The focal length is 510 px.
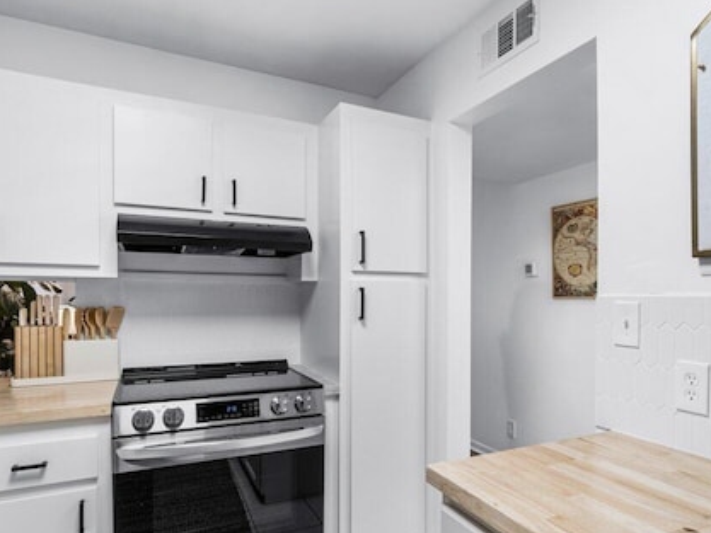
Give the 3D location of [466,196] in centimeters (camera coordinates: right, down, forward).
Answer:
(54, -33, 238)

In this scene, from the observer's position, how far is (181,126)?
2.30 metres

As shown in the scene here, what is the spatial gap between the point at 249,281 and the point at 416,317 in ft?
3.04

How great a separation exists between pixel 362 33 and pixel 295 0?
35 cm

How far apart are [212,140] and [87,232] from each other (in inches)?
25.2

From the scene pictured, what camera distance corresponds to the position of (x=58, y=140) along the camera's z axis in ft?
7.06

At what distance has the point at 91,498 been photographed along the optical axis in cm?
179

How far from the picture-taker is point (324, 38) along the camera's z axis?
8.02ft

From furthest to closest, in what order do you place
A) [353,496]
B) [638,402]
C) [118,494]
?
[353,496] > [118,494] > [638,402]

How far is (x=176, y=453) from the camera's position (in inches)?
72.5

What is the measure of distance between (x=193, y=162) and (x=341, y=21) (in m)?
0.90

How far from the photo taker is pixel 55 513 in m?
1.74

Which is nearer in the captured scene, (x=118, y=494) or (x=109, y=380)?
(x=118, y=494)

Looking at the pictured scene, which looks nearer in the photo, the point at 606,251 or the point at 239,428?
the point at 606,251

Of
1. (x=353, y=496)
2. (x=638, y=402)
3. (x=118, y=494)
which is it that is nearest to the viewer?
(x=638, y=402)

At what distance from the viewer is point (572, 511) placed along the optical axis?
2.77 feet

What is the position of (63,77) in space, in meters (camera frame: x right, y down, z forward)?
(-1.30, -0.85, 2.47)

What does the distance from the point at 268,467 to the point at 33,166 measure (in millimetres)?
1489

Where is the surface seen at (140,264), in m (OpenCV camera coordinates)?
(-1.01, 0.00, 2.53)

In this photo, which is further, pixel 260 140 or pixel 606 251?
pixel 260 140

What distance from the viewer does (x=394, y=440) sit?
2281 millimetres

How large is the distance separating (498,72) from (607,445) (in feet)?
4.80

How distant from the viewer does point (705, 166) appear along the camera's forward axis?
45.4 inches
